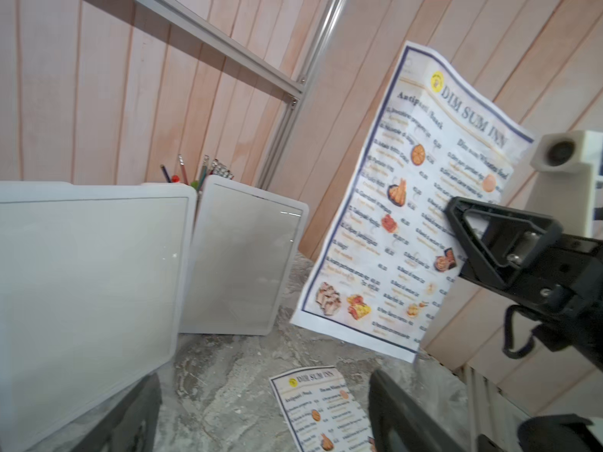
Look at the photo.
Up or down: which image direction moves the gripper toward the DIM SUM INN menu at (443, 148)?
up
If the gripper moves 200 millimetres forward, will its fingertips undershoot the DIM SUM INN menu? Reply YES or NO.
NO
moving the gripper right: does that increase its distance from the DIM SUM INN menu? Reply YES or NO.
NO
